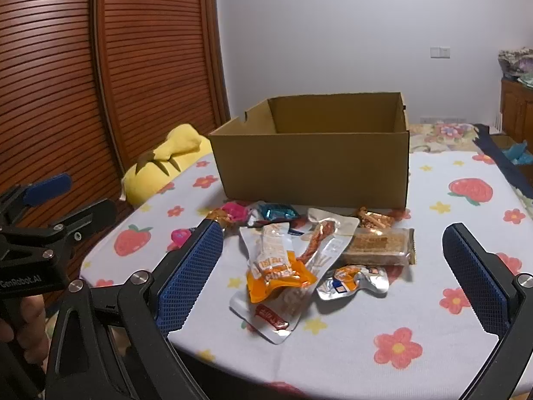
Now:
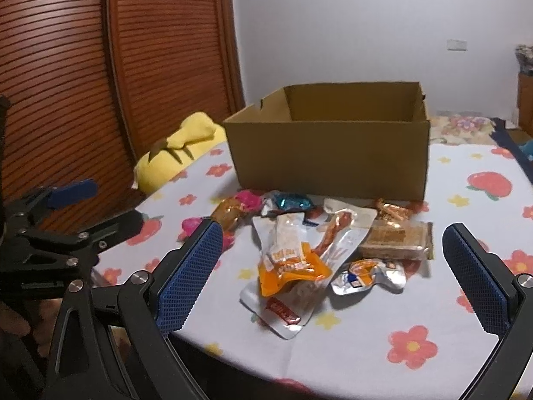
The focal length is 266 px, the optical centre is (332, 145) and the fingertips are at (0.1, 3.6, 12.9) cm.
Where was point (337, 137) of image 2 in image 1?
[319, 148]
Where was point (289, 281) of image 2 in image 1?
[276, 288]
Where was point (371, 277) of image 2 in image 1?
[355, 282]
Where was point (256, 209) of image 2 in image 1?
[243, 220]
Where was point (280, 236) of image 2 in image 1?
[267, 245]
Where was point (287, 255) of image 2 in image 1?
[274, 263]
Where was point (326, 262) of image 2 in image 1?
[311, 269]
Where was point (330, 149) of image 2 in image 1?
[313, 161]
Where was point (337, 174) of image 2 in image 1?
[320, 185]
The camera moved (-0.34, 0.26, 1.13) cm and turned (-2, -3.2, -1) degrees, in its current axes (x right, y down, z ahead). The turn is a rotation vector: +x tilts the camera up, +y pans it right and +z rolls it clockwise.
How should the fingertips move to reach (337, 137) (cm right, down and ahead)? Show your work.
Same point in image 1: (319, 148)
Lens distortion: small
With the camera's turn undone = (319, 148) rotated by (2, 3.2, 1) degrees = (334, 139)
Shift in x = 334 - 337 = -3 px, too small to triangulate
Depth ≈ 34.5 cm
Right of the camera = (x - centre x) * depth / focal length = (337 - 332) * 34.5 / 266 = 0.6 cm
Down from the camera = (y - centre y) * depth / focal length = (137 - 145) * 34.5 / 266 = -1.0 cm
Offset = (right, down, depth) - fingertips = (0.6, -1.0, 34.5) - (0.1, 3.6, 12.9) = (0.5, -4.6, 21.6) cm
If I closed now, would that point be between the fingertips? no
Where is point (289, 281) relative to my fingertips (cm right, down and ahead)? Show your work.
Same point in image 1: (276, 288)
Lens distortion: too large to triangulate
Depth ≈ 22.5 cm
Right of the camera ≈ -4.1 cm
Down from the camera ≈ 12.8 cm
Offset = (right, down, depth) - fingertips = (-4.1, 12.8, 22.5) - (0.1, 3.6, 12.9) = (-4.2, 9.2, 9.6) cm
If I closed now, would that point be between the fingertips? no
